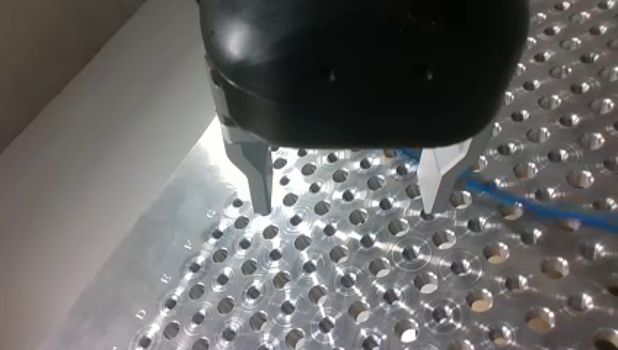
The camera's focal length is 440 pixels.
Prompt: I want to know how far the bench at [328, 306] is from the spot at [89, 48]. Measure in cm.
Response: approximately 253.2 centimetres

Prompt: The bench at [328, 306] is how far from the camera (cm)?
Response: approximately 18.1 centimetres

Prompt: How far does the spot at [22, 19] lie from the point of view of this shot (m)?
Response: approximately 2.006 metres

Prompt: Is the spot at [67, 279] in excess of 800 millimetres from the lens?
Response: yep

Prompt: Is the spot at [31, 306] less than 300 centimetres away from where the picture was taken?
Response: yep

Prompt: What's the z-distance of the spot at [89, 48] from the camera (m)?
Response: approximately 2.294 metres

